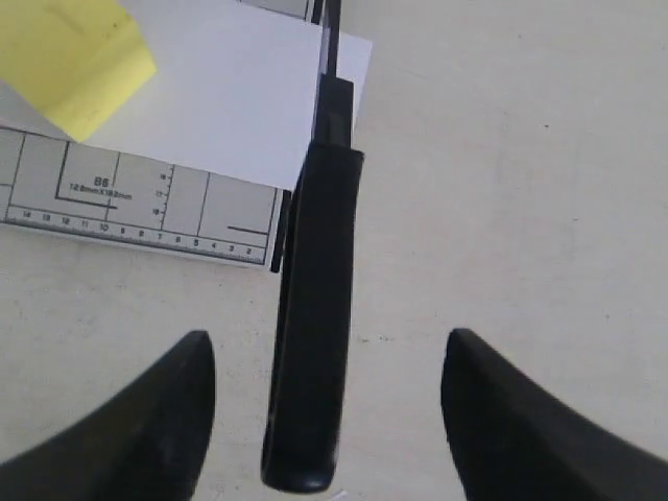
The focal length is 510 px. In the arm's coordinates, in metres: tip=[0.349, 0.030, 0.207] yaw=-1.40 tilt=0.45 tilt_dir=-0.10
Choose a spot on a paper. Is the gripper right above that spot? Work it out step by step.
Paper: pixel (75, 56)
Spot straight below the gripper: (323, 354)
Error right in the image: about -0.100 m
Error up in the image: about 0.114 m
Image right, in the arm's axes = (cos(yaw), sin(yaw)) = (cos(-1.40), sin(-1.40)) = (0.170, -0.985)
Image up, in the arm's axes = (-sin(yaw), cos(yaw)) = (0.985, 0.170)
Move = error right * image right + error up * image up = -0.100 * (0.170, -0.985) + 0.114 * (0.985, 0.170) = (0.095, 0.118) m
Goal = tip + move = (0.349, 0.030) + (0.095, 0.118) = (0.444, 0.148) m
Length of the move = sqrt(0.095^2 + 0.118^2) = 0.151 m
Lined up (within 0.02 m)? 0.151 >= 0.02, so no
